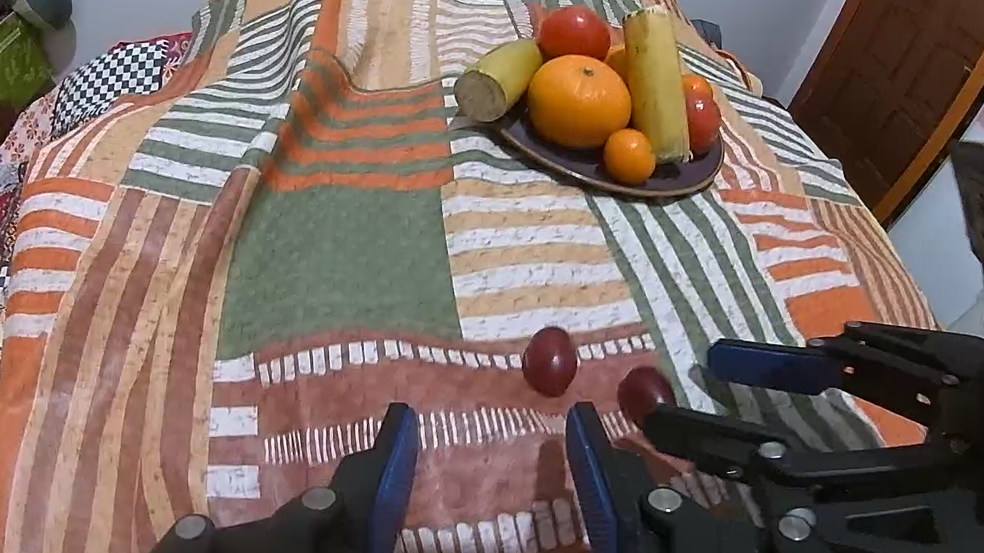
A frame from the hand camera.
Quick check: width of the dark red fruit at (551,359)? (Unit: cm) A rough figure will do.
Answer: 2 centimeters
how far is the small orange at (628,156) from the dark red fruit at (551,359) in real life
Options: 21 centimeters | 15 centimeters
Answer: 15 centimeters
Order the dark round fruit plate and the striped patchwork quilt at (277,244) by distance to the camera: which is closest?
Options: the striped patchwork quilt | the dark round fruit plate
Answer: the striped patchwork quilt
